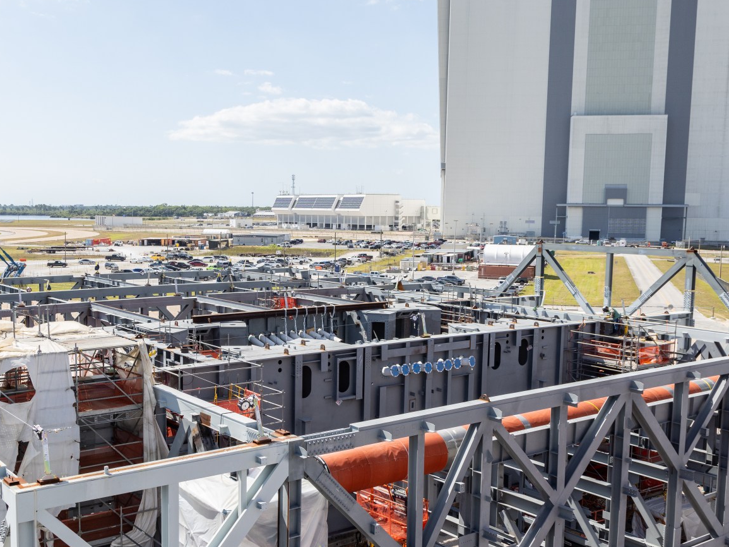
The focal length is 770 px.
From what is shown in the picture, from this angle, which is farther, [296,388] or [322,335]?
[322,335]

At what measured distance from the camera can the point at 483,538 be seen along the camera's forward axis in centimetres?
1605

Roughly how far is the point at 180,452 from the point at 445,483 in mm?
6377

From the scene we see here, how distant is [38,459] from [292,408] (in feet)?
29.3

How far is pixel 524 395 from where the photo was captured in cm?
1597

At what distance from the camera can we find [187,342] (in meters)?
24.5

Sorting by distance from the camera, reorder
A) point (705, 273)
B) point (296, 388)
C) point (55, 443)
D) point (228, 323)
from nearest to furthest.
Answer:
point (55, 443) → point (296, 388) → point (228, 323) → point (705, 273)

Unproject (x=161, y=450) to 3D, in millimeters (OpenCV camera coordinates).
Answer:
(-4616, 4023, 16947)

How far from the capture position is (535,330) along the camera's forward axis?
30.5 meters

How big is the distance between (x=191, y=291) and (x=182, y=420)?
21804 mm

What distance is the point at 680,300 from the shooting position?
81252mm

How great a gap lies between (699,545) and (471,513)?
28.4 ft

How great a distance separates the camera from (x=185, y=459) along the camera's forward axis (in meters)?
11.5

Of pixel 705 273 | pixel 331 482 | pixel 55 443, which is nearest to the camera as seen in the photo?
pixel 331 482

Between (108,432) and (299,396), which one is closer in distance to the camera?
(108,432)

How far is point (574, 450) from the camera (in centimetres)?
1849

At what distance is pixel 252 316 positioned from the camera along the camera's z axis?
29.5m

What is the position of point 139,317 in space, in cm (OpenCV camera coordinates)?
(-851, 167, 2827)

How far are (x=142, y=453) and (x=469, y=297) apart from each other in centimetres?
2556

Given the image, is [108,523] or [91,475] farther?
[108,523]

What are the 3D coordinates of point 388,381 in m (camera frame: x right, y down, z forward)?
(0.74, 3.58, 25.47)

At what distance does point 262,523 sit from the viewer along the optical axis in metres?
13.0

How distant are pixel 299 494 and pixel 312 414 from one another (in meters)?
11.1
